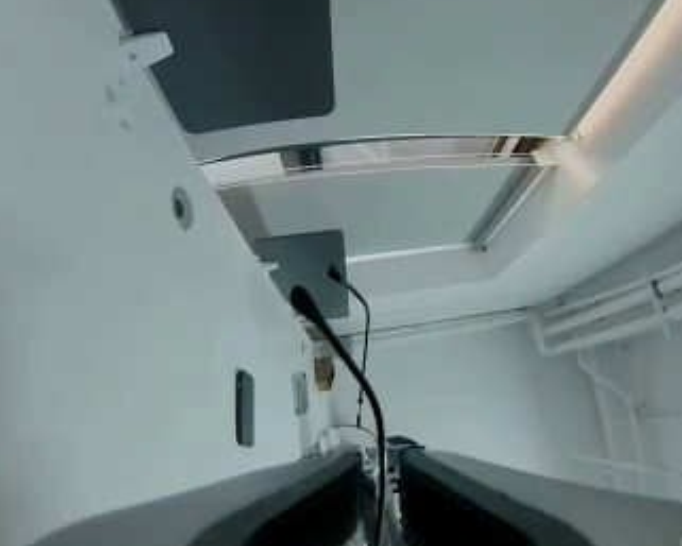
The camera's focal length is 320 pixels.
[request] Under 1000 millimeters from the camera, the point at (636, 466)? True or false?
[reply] False
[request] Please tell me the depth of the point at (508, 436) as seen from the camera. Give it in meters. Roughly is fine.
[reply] 2.37 meters, roughly.
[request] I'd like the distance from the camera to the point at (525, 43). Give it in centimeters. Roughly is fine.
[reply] That's 52 centimeters.
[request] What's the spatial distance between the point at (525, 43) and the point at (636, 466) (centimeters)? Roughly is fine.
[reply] roughly 300 centimeters
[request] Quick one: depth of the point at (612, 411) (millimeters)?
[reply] That's 2188 millimeters.
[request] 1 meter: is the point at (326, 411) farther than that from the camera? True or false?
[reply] True
